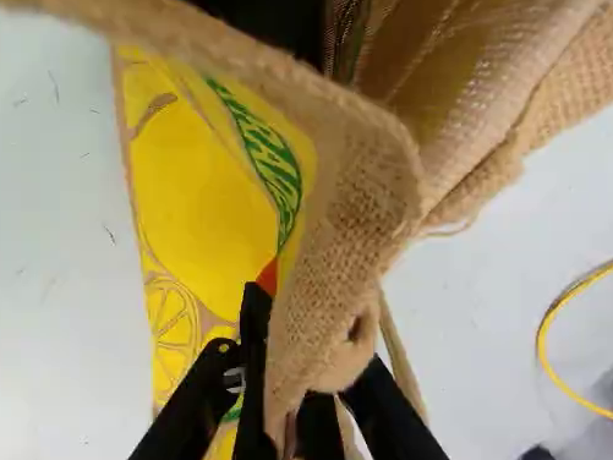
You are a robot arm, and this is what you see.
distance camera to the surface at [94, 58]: 25 centimeters
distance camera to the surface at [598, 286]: 51 centimeters
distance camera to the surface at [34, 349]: 32 centimeters
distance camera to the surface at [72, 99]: 25 centimeters
